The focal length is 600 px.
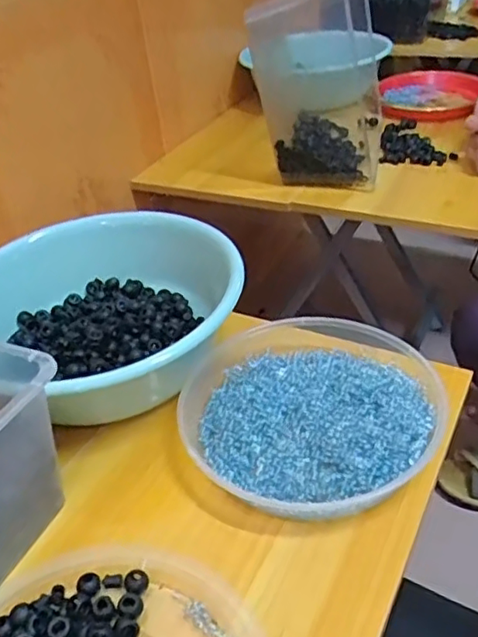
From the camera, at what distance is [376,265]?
4.305 feet

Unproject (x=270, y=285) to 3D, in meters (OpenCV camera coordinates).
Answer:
(0.073, -0.076, 1.397)

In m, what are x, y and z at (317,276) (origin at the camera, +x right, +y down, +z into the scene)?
(0.174, -0.092, 1.344)

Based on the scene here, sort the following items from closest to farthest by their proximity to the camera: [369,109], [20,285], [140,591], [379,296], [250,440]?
[140,591] < [250,440] < [20,285] < [369,109] < [379,296]

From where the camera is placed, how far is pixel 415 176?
94.7 centimetres

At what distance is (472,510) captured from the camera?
1.00 m

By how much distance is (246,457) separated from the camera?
51.1 cm

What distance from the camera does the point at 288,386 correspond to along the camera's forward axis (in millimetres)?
564

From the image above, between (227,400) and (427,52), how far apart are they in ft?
3.82

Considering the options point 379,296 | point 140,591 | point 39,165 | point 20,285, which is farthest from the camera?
point 379,296

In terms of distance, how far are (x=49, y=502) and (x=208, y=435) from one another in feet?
0.47

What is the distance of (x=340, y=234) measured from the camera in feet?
4.06

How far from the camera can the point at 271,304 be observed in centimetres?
143.4

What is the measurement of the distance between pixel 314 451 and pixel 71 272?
0.37m

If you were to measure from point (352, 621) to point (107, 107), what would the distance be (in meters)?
0.79

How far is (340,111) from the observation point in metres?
1.10

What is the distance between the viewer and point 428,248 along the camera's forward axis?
5.063 feet

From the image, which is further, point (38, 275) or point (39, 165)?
point (39, 165)

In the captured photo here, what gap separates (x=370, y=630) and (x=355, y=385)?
20.7cm

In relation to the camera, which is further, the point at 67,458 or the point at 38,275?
the point at 38,275

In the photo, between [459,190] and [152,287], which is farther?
[459,190]

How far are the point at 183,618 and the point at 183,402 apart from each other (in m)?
0.19

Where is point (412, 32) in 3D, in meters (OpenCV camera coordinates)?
(0.384, -0.631, 1.347)
